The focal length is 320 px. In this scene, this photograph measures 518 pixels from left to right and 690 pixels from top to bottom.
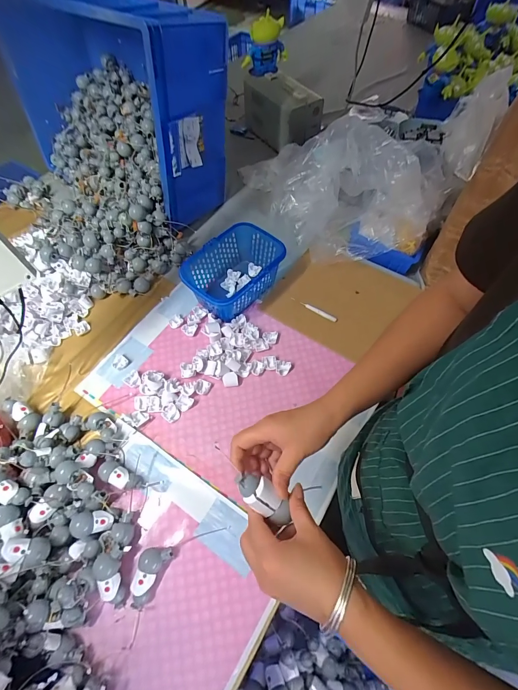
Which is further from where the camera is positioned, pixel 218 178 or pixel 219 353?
pixel 218 178

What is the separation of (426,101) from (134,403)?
1.33 metres

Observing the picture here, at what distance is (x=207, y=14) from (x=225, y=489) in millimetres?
851

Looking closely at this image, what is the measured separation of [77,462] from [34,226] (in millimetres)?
622

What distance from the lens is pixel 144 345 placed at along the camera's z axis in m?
0.73

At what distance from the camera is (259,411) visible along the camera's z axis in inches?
25.73

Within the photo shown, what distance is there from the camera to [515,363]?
200mm

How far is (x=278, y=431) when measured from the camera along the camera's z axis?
37.2 cm

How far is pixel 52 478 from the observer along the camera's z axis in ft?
1.74

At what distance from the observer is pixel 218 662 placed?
0.47m

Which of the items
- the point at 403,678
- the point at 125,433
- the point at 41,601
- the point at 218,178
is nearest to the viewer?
the point at 403,678

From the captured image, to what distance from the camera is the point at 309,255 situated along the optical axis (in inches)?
33.49

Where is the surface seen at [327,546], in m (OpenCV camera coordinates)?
(0.063, 0.188, 0.301)

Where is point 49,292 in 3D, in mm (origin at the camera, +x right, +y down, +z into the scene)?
(-490, -124, 755)

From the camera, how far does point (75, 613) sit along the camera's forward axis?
1.530 feet

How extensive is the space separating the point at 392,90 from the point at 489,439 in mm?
1598

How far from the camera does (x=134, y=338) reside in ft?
2.41

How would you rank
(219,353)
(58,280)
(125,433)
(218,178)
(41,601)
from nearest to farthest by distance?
(41,601) → (125,433) → (219,353) → (58,280) → (218,178)

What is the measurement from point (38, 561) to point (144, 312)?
20.16 inches

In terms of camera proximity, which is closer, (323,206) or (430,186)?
(430,186)

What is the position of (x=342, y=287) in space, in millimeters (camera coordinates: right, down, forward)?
(205, -141, 792)

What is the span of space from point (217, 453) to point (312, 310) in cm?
39.1

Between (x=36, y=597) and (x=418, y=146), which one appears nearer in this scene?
(x=36, y=597)
